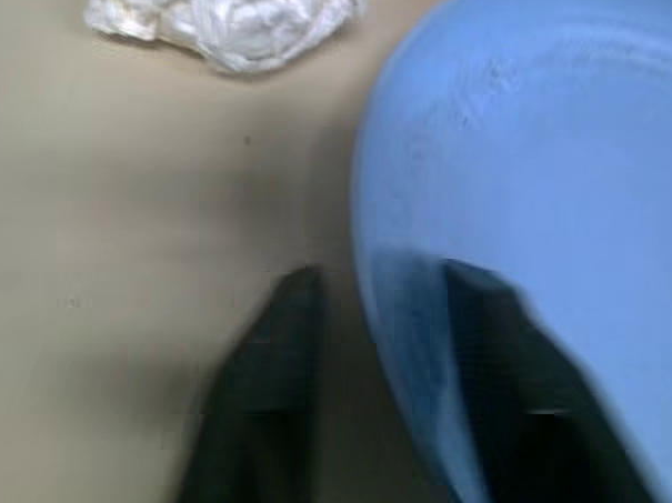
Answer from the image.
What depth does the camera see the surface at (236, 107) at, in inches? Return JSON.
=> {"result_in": 5.2}
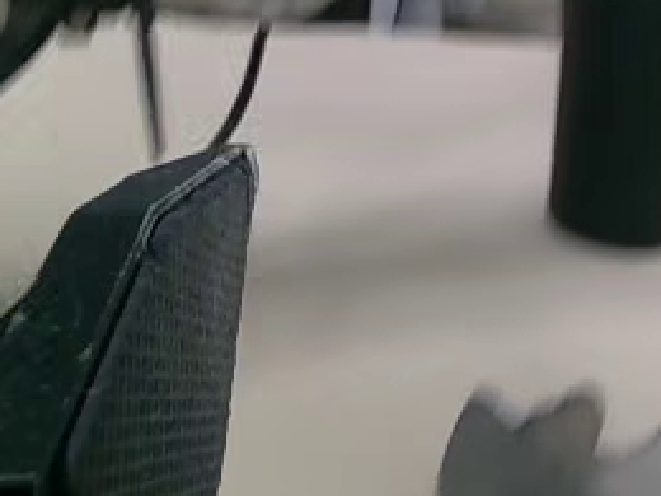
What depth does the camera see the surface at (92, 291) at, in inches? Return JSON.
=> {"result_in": 2.8}
